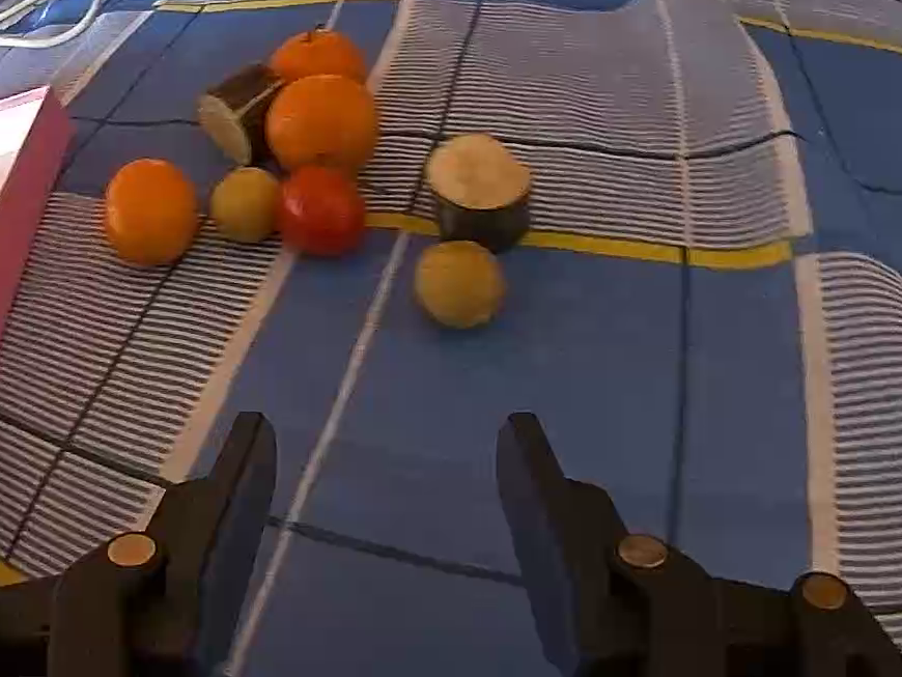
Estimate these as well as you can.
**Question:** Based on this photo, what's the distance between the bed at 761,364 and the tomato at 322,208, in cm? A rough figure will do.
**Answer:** about 14 cm

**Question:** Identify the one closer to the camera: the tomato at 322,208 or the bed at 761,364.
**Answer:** the bed

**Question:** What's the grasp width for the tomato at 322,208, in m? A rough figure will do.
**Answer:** about 0.03 m

